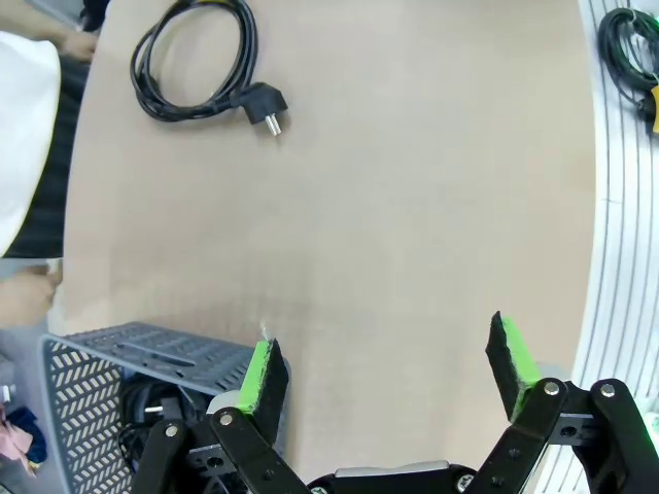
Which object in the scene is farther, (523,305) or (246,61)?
(246,61)

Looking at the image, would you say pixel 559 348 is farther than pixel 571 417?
Yes

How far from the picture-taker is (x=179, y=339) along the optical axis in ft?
1.12

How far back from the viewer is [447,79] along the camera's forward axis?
0.32 metres

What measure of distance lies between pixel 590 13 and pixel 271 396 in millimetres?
655

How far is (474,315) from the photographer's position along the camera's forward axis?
0.32 m

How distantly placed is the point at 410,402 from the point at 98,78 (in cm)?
52.8

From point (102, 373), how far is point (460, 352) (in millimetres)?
371

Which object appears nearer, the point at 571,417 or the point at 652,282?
the point at 571,417

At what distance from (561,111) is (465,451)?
1.155ft

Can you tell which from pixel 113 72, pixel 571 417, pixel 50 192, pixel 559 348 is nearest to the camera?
pixel 571 417

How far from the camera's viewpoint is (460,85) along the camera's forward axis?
314 millimetres

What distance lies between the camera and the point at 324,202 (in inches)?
13.30

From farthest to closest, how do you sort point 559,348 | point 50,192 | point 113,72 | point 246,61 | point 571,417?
point 50,192 → point 113,72 → point 246,61 → point 559,348 → point 571,417

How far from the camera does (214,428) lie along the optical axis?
0.09 m

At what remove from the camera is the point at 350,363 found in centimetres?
34.0

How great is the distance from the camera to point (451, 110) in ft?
1.04

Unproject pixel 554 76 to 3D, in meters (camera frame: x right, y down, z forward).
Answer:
(0.224, -0.177, 0.298)

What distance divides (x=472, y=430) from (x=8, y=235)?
0.61m

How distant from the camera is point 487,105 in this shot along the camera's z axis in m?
0.31

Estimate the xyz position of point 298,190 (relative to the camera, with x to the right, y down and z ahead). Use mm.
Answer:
(-30, -57, 341)

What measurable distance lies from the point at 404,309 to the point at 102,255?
340 mm

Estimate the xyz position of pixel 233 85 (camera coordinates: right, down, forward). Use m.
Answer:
(-0.096, -0.165, 0.335)
